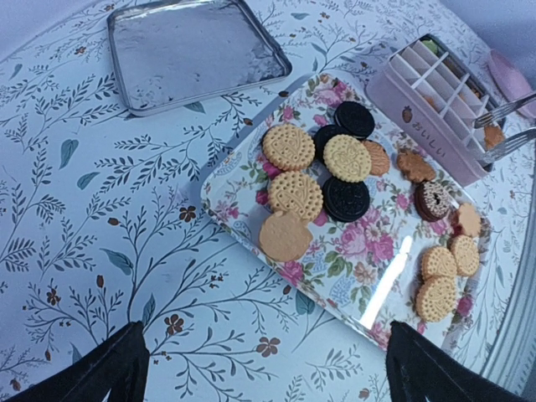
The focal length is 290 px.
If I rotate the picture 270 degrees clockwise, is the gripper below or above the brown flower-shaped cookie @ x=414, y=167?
Below
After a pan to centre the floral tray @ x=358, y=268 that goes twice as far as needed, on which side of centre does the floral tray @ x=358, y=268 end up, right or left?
Left
